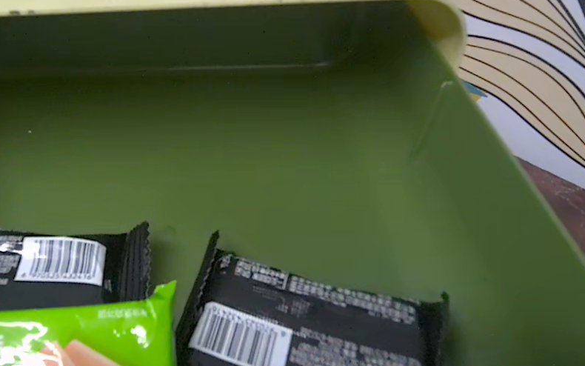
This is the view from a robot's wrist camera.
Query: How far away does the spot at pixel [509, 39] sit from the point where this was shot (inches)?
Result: I'd say 20.2 in.
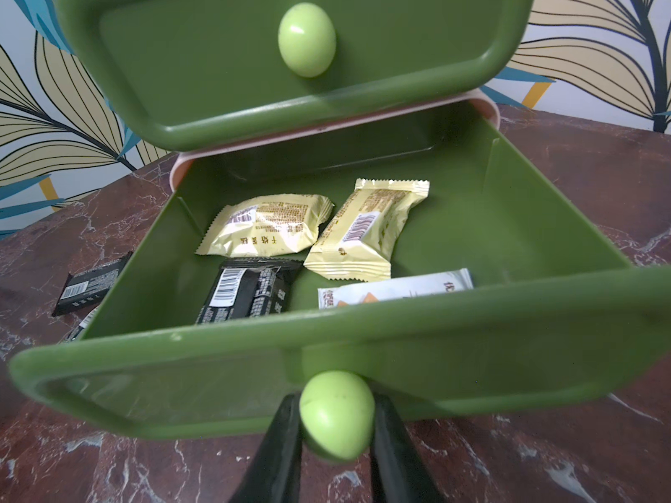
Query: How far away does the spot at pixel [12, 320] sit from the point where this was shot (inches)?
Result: I'd say 12.3 in.
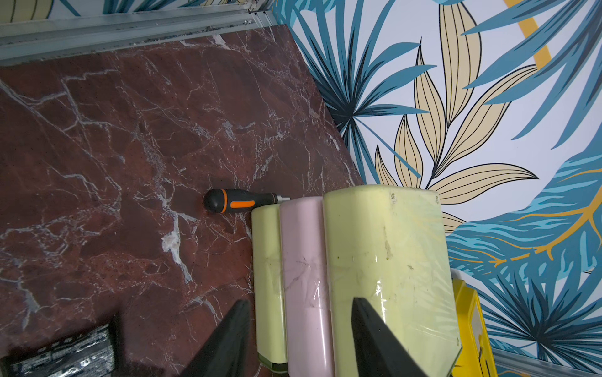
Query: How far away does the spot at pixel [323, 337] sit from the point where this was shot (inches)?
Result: I'd say 8.7 in.
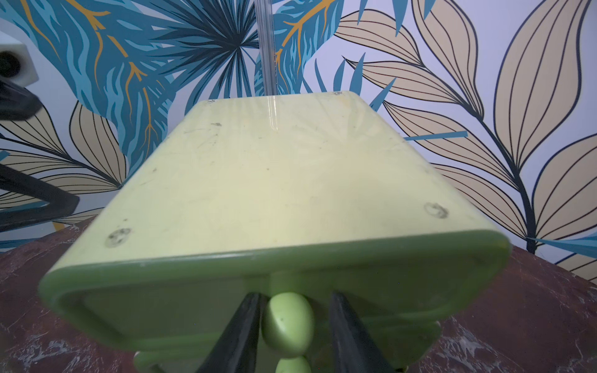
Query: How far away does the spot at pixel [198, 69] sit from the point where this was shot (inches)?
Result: I'd say 20.7 in.
